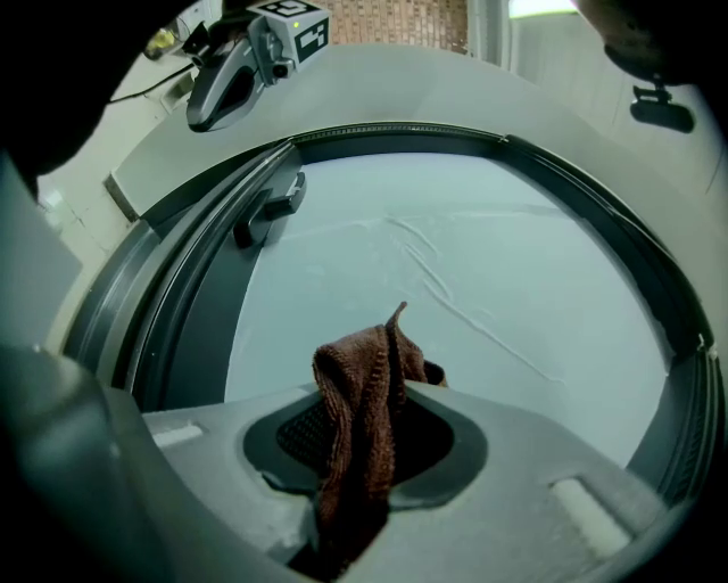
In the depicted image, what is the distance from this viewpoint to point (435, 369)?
0.349 ft

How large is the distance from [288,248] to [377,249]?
0.12 metres

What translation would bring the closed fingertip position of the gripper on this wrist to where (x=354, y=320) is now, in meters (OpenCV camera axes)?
(-0.003, -0.026, 0.042)

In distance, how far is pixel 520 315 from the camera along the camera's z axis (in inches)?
5.28

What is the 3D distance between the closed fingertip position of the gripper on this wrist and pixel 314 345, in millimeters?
48

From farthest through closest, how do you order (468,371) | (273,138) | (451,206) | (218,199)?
1. (273,138)
2. (451,206)
3. (218,199)
4. (468,371)

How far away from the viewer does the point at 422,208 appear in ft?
0.80

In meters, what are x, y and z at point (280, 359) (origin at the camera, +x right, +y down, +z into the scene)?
(-0.072, 0.059, 0.133)

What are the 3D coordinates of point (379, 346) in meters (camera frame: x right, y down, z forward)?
(0.008, 0.032, 0.095)

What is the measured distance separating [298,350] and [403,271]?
12.5 cm

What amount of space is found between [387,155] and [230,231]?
0.51 meters

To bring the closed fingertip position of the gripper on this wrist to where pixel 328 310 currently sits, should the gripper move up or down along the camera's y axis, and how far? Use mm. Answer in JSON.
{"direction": "up", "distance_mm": 34}

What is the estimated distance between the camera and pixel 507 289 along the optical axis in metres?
0.15

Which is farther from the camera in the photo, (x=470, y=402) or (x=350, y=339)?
(x=350, y=339)

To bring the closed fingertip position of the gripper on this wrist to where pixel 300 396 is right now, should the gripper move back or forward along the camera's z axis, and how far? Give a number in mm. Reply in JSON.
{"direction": "back", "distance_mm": 33}

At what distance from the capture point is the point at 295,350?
137mm

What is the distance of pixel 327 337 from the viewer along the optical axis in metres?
0.14

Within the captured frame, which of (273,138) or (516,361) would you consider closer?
(516,361)

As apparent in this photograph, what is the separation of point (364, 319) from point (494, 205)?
0.32 meters

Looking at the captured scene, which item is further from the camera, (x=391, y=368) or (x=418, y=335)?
(x=418, y=335)

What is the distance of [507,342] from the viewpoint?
0.12 meters

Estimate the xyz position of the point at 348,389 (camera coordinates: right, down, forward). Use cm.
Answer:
(-0.8, 5.0, 7.9)

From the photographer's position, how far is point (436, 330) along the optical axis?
0.449 feet

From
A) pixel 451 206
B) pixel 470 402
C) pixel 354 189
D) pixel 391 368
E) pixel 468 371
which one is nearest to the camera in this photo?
pixel 470 402

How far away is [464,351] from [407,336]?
0.160ft

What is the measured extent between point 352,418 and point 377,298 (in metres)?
0.10

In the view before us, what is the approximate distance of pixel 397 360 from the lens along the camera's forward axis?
0.307ft
